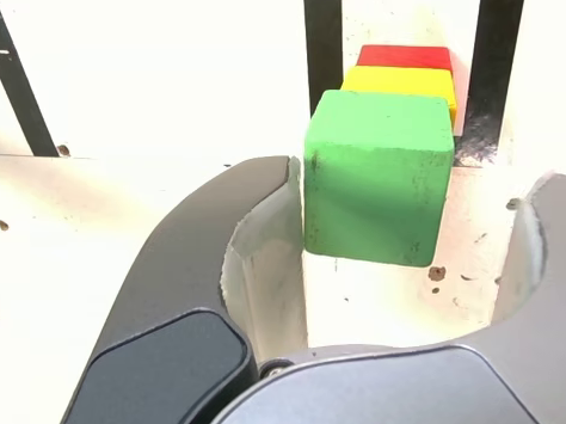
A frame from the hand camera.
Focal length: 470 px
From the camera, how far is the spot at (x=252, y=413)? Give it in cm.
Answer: Approx. 6 centimeters.
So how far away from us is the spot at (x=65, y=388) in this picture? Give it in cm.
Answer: Approx. 48 centimeters.
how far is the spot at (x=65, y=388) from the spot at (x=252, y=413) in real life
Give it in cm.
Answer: Approx. 51 centimeters.
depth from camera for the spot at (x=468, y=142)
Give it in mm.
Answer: Approx. 239 millimeters.
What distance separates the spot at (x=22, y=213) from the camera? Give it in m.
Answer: Approx. 0.35 meters.
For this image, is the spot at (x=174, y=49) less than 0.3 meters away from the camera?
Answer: Yep.
